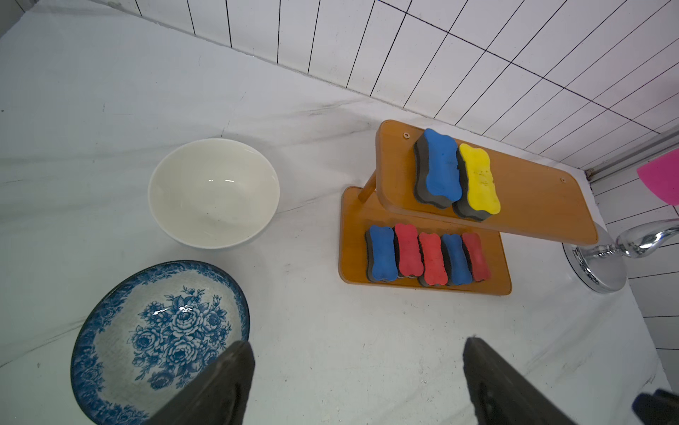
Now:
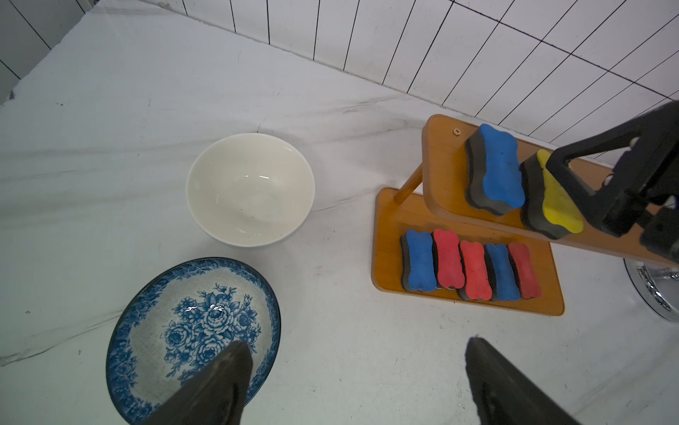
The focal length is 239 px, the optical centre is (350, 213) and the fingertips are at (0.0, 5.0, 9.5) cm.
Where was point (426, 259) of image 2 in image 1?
[388, 251]
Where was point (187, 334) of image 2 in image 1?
[155, 337]
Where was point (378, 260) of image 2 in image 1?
[344, 255]
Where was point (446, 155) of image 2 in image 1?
[397, 156]
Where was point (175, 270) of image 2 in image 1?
[140, 275]
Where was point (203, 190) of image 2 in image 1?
[166, 195]
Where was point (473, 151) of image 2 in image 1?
[420, 153]
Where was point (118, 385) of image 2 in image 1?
[85, 390]
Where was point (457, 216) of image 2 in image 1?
[408, 211]
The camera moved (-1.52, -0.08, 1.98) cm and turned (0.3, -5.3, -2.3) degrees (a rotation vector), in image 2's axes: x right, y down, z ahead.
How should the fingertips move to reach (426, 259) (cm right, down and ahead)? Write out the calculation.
In image 1: (388, 251)
Lens distortion: small, but non-square pixels can throw off triangulation
Depth by eye ≈ 29.0 cm
Right of the camera ≈ 9.1 cm
Down from the camera ≈ 5.2 cm
Offset = (right, down, depth) - fingertips = (9.1, 5.2, 29.0) - (0.0, 5.0, 9.5) = (9.1, 0.2, 19.5) cm
Between the fingers? no
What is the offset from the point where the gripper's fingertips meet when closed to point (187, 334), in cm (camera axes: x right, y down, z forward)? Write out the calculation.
In image 1: (155, 337)
Lens distortion: small, but non-square pixels can throw off triangulation
Depth by eye ≈ 21.9 cm
Right of the camera ≈ -15.1 cm
Down from the camera ≈ 10.4 cm
Offset = (right, down, depth) - fingertips = (-15.1, 10.4, 21.9) - (0.0, 5.0, 9.5) = (-15.1, 5.4, 12.4) cm
Between the fingers? no
